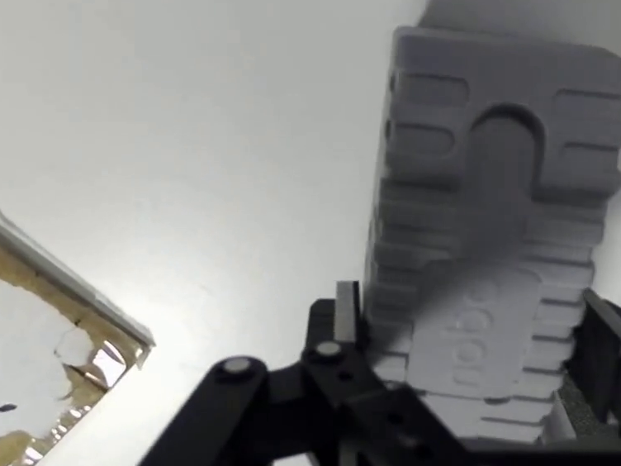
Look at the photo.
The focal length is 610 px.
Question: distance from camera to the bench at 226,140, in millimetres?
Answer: About 188 millimetres.

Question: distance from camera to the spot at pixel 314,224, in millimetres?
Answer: About 195 millimetres.

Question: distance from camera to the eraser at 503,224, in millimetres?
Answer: About 138 millimetres.

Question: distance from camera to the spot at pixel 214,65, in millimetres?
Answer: About 180 millimetres.

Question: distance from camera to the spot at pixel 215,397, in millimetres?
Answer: About 111 millimetres.

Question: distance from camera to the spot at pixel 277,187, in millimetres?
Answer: About 192 millimetres.

